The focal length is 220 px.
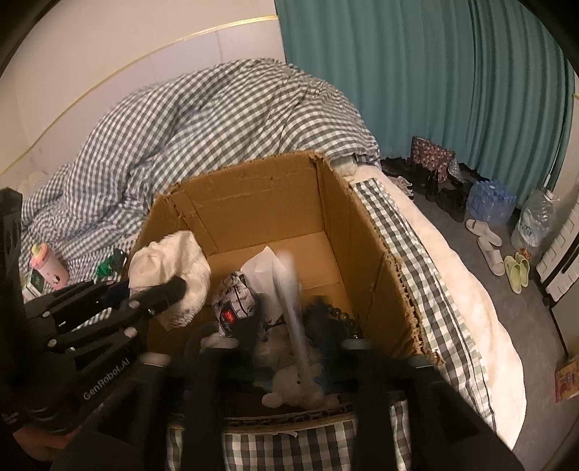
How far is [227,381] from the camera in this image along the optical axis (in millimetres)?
62

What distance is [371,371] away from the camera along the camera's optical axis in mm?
61

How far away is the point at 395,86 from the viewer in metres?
1.105

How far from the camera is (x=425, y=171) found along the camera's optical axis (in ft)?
4.311

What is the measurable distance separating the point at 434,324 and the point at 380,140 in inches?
61.49

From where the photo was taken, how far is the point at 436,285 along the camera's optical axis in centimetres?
24.3

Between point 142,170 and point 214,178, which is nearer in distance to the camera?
point 214,178

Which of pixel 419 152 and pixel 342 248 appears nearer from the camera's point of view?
pixel 342 248

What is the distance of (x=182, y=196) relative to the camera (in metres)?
0.282

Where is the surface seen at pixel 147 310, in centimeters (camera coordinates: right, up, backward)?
(-8.4, -4.0, -10.9)

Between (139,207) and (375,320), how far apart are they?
0.536 m

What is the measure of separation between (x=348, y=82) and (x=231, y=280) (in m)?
1.381

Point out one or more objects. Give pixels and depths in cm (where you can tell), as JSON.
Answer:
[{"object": "crumpled printed packet", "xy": [235, 300], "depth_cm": 20.1}, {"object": "pink bottle", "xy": [50, 268]}, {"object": "white tube", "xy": [289, 300]}, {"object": "cardboard box", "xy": [253, 202], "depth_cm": 30.6}]

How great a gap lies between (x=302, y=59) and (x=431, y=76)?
96.3cm

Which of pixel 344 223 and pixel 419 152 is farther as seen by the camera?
pixel 419 152

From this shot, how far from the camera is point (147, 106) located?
33.9 centimetres

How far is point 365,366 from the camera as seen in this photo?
2.52 inches

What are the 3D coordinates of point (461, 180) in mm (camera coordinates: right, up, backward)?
(1352, 494, -1326)
